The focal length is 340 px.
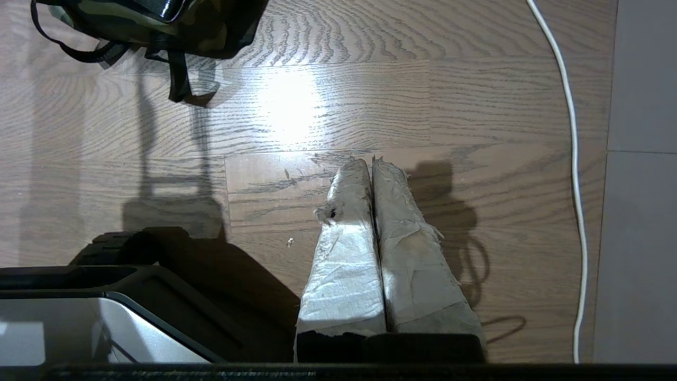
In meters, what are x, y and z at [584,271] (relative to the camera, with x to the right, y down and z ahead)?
(0.398, 0.127, 0.553)

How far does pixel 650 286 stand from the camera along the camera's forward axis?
1.508 feet

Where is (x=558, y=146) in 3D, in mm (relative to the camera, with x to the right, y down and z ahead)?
(335, -73, 520)

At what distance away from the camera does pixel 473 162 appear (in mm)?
527

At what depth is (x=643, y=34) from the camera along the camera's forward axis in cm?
44.9

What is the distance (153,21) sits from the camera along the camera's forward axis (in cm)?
37.9

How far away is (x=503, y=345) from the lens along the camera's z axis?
57.8cm

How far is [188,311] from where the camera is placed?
35.3 centimetres

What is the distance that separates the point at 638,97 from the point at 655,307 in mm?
284

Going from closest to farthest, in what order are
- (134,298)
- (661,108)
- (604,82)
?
(134,298) < (661,108) < (604,82)

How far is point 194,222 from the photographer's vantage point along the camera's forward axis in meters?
0.556

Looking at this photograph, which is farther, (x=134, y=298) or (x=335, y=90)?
(x=335, y=90)

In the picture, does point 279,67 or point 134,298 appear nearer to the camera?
point 134,298

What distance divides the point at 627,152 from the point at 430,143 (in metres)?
0.276

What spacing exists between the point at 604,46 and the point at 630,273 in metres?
0.334

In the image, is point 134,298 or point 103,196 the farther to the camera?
point 103,196

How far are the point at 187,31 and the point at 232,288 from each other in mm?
390

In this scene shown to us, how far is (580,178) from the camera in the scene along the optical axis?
0.528 m

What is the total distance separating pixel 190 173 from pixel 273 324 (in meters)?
0.285

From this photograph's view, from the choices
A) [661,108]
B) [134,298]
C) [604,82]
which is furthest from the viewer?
[604,82]

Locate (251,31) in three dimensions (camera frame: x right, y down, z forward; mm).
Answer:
(-134, -243, 509)

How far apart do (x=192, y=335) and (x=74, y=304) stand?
0.106 meters

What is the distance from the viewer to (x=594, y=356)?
22.74 inches
